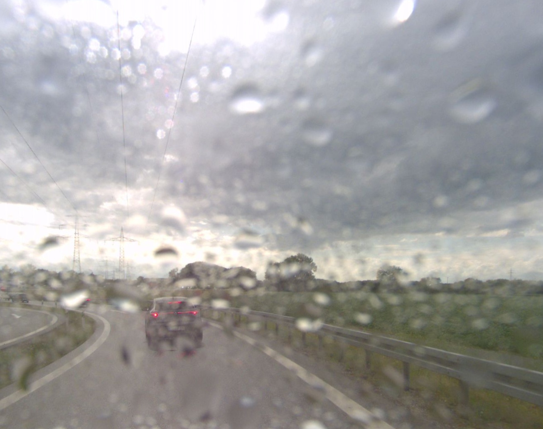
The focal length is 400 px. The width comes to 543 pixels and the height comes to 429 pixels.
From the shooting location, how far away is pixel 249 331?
15156 millimetres

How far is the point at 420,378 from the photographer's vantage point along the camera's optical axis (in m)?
7.10

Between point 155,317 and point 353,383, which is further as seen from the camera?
point 155,317

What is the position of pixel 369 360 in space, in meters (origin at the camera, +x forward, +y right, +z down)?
(8.11, 1.93, 2.89)

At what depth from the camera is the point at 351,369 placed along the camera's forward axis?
305 inches

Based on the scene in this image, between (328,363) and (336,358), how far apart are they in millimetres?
481

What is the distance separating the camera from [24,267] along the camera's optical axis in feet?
166

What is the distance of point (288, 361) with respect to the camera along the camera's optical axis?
334 inches

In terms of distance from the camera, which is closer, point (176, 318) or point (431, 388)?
point (431, 388)

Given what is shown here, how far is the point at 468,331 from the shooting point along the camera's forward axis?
24.2 m

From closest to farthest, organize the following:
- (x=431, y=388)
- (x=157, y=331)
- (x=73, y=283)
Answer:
(x=431, y=388), (x=157, y=331), (x=73, y=283)

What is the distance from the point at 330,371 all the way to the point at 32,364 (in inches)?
277

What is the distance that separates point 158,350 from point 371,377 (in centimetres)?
626

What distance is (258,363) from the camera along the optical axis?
27.6ft

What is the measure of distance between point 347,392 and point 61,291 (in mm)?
17120

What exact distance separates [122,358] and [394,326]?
72.4 ft

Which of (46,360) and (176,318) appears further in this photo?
(176,318)

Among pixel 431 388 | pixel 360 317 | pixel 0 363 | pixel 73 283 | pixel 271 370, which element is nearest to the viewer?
pixel 431 388

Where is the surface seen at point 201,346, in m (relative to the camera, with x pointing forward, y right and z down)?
(11.26, -2.03, 3.80)

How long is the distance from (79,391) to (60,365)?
3209 millimetres

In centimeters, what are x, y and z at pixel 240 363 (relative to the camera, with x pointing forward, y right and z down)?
(841, -64, 318)

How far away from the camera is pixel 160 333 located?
11034mm

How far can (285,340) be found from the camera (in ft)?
40.0
